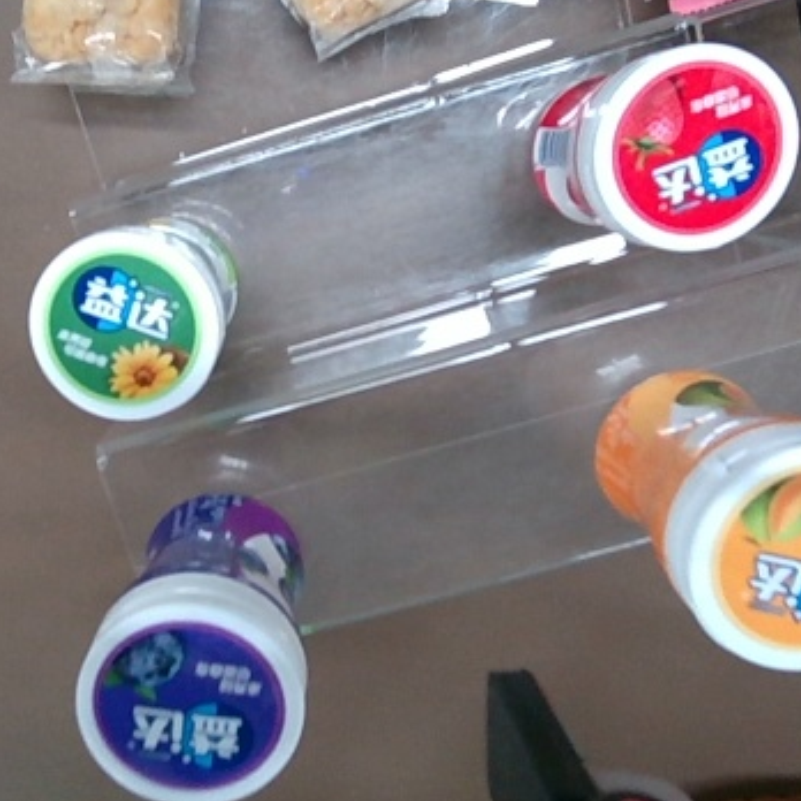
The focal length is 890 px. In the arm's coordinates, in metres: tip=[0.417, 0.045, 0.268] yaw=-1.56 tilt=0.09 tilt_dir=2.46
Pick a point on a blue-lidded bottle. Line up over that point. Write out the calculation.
Blue-lidded bottle: pixel (194, 680)
Going straight down, the gripper lands at: (307, 373)
Offset right in the image ≈ -0.016 m
Offset up in the image ≈ -0.027 m
Image right, in the arm's axes = (cos(yaw), sin(yaw)) = (cos(-1.56), sin(-1.56)) = (0.011, -1.000)
Image up, in the arm's axes = (-sin(yaw), cos(yaw)) = (1.000, 0.011)
Move = offset right * image right + offset up * image up = -0.016 * (0.011, -1.000) + (-0.027) * (1.000, 0.011) = (-0.027, 0.016) m
Goal = tip + move = (0.417, 0.045) + (-0.027, 0.016) = (0.390, 0.061) m
Distance to move = sqrt((-0.027)^2 + 0.016^2) = 0.031 m
Lined up before the move (within 0.02 m)? 0.031 >= 0.02, so no
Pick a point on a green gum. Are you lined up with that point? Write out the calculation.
Green gum: pixel (132, 318)
Going straight down, the gripper lands at: (307, 373)
Offset right in the image ≈ -0.040 m
Offset up in the image ≈ 0.049 m
Image right, in the arm's axes = (cos(yaw), sin(yaw)) = (cos(-1.56), sin(-1.56)) = (0.011, -1.000)
Image up, in the arm's axes = (-sin(yaw), cos(yaw)) = (1.000, 0.011)
Move = offset right * image right + offset up * image up = -0.040 * (0.011, -1.000) + 0.049 * (1.000, 0.011) = (0.049, 0.041) m
Goal = tip + move = (0.417, 0.045) + (0.049, 0.041) = (0.466, 0.086) m
Distance to move = sqrt(0.049^2 + 0.041^2) = 0.064 m
Lined up (within 0.02 m)? 0.064 >= 0.02, so no
